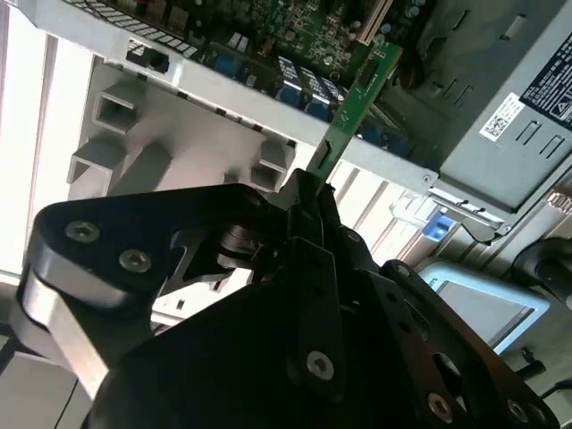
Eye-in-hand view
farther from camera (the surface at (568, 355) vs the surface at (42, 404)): the surface at (568, 355)
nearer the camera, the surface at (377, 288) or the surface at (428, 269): the surface at (377, 288)
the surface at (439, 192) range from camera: 220 mm
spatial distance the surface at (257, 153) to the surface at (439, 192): 203 mm
